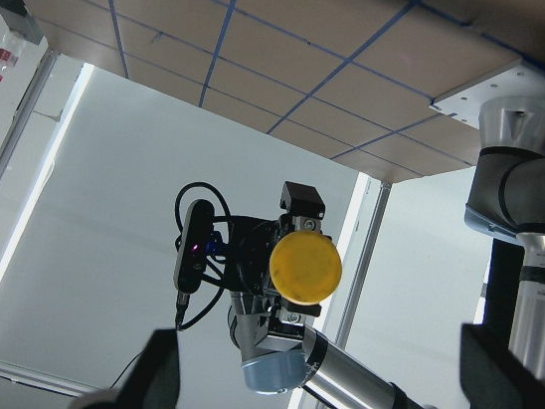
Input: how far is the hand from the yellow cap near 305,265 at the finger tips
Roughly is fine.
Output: The gap is 5 in.
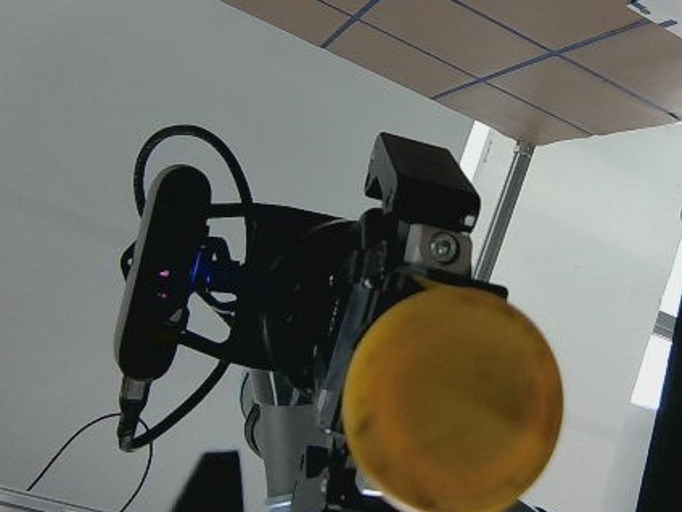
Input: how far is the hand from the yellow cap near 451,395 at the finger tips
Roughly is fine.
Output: The gap is 1 in.
